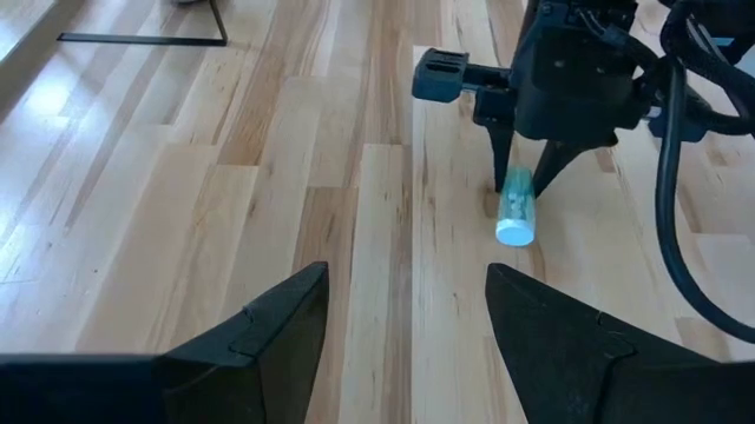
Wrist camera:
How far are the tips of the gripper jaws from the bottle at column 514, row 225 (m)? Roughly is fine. 0.18
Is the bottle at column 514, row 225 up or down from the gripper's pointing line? down
